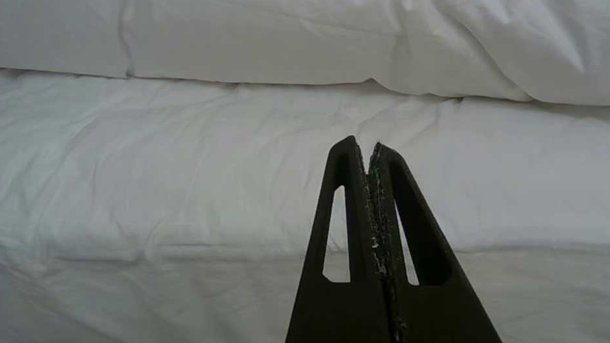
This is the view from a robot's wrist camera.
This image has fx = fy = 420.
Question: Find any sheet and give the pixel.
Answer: x=114, y=167

